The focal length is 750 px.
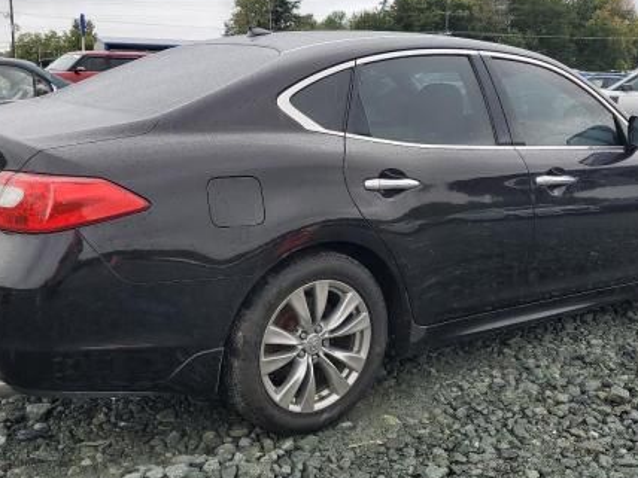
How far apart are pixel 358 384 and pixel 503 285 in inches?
33.7

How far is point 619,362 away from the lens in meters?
3.80

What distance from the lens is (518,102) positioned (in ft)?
11.7

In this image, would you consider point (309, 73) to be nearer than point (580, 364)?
Yes

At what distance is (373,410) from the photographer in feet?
10.6

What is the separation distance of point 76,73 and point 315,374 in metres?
19.0

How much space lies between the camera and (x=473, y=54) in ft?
11.5

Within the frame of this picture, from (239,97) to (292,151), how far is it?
280 millimetres

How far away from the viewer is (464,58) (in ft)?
11.4

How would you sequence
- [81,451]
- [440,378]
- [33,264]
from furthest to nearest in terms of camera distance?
1. [440,378]
2. [81,451]
3. [33,264]

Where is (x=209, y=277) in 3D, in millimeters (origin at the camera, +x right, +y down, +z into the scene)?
(-372, 131, 2558)

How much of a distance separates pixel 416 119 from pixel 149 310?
1412mm

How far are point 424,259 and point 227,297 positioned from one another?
890 mm

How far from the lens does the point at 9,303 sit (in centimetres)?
237

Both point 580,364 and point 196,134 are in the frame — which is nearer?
point 196,134

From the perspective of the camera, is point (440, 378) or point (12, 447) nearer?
point (12, 447)

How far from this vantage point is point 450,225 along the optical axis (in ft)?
10.3

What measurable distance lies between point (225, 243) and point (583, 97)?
2275 mm

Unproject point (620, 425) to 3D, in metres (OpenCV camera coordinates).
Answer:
(1.28, 0.79, 3.18)

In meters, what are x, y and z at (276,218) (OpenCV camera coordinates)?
(-0.15, -0.07, 2.67)

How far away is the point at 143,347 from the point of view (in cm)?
252

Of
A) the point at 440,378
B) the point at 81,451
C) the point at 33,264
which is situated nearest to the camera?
the point at 33,264

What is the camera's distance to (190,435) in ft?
9.66
